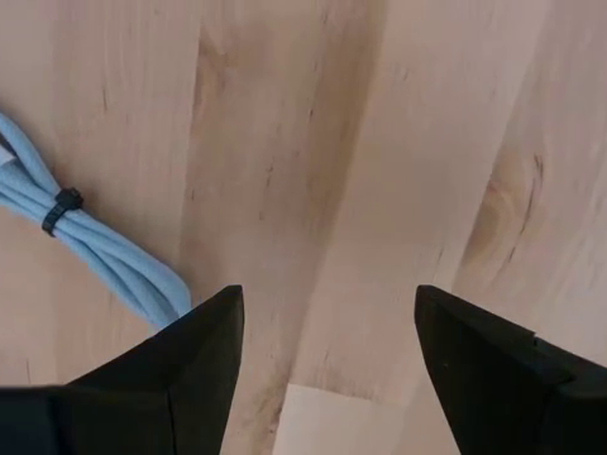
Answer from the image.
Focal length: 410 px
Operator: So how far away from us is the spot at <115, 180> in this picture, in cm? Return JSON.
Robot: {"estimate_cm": 13.5}
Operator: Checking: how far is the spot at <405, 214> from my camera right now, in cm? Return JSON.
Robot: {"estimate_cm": 12.9}
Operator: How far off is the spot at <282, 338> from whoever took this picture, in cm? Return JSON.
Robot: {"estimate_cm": 14.9}
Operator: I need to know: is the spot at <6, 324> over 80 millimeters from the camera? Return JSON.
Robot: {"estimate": true}
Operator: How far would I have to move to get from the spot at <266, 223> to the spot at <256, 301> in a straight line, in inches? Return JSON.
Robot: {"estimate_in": 1.2}
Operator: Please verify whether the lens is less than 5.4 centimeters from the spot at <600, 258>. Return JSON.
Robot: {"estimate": false}
